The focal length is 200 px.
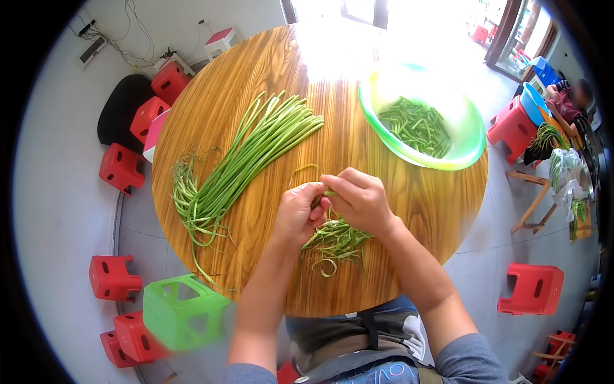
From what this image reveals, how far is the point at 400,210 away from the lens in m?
0.36

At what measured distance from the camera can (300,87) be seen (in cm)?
48.1

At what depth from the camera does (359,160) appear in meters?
0.40

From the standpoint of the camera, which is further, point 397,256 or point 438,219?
point 438,219

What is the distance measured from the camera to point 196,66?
5.478 feet

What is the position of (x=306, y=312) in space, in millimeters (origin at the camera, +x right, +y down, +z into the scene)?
(-12, 216, 324)

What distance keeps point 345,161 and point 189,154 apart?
1.386 ft

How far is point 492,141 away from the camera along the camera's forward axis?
1091mm

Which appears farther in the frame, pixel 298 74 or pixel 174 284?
pixel 174 284

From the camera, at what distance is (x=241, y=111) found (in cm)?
48.4

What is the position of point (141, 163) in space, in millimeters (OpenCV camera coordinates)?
(-1330, -270, 1070)

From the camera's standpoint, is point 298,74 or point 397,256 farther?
point 298,74

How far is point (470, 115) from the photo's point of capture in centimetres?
31.1

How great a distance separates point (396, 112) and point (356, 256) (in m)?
0.35

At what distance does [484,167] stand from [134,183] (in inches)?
80.00

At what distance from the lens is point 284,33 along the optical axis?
0.60 m

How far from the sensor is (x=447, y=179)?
36.1cm

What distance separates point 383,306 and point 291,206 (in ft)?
1.35

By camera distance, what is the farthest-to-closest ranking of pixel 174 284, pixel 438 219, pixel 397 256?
pixel 174 284 → pixel 438 219 → pixel 397 256

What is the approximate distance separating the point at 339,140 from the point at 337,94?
5.80 inches

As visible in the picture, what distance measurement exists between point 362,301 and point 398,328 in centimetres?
23.0

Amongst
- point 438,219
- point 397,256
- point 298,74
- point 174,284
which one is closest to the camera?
point 397,256

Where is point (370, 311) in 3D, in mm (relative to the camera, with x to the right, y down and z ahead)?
(160, 311, 457)
